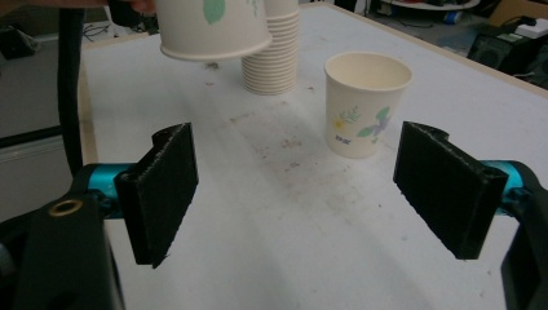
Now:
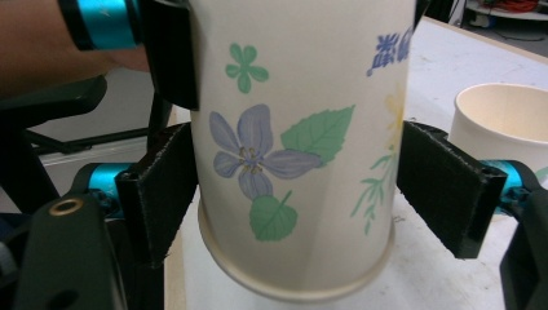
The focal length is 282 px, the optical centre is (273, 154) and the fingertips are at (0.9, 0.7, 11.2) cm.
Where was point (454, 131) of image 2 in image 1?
[327, 91]
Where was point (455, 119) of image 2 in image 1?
[326, 81]
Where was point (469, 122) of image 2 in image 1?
[332, 80]
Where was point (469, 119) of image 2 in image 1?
[332, 78]
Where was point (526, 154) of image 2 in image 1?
[370, 100]
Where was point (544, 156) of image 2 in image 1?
[381, 101]
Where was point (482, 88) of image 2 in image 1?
[346, 55]
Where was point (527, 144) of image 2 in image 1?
[369, 92]
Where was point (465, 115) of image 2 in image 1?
[330, 75]
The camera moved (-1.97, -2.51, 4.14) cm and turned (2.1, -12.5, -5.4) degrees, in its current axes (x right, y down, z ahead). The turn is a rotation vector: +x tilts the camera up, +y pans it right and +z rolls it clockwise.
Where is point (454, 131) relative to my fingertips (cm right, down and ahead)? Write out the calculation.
Match in image 1: (327, 91)
Lens distortion: small
With the camera's turn undone = (327, 91) rotated by (-2.1, 12.5, 5.4) degrees = (400, 106)
Disparity in x = 400 - 454 = -54 px
Pixels from centre = 400 - 273 = 127 px
Depth = (focal length * move right - pixels from centre * move ahead) / disparity = (282 * (-1.97) - 127 * 4.14) / (-54) = (-555.54 - 525.78) / (-54) = -1081.32 / (-54) = 20.0 cm
Right of the camera = (x - centre x) * depth / focal length = (454 - 273) * 20.0 / 282 = 12.8 cm
Down from the camera = (y - centre y) * depth / focal length = (131 - 154) * 20.0 / 282 = -1.6 cm
Offset = (right, down, depth) - fingertips = (12.8, -1.6, 20.0) - (0.9, 0.7, 11.2) = (11.9, -2.3, 8.8) cm
Between the fingers? no
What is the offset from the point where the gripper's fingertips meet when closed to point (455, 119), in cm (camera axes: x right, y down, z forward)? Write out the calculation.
Match in image 1: (326, 81)
Lens distortion: small
With the camera's turn undone = (326, 81) rotated by (-2.1, 12.5, 5.4) degrees = (399, 96)
Disparity in x = 399 - 455 = -56 px
Pixels from centre = 399 - 273 = 126 px
Depth = (focal length * move right - pixels from centre * move ahead) / disparity = (282 * (-1.97) - 126 * 4.14) / (-56) = (-555.54 - 521.64) / (-56) = -1077.18 / (-56) = 19.2 cm
Right of the camera = (x - centre x) * depth / focal length = (455 - 273) * 19.2 / 282 = 12.4 cm
Down from the camera = (y - centre y) * depth / focal length = (119 - 154) * 19.2 / 282 = -2.4 cm
Offset = (right, down, depth) - fingertips = (12.4, -2.4, 19.2) - (0.9, 0.7, 11.2) = (11.5, -3.1, 8.0) cm
Between the fingers? no
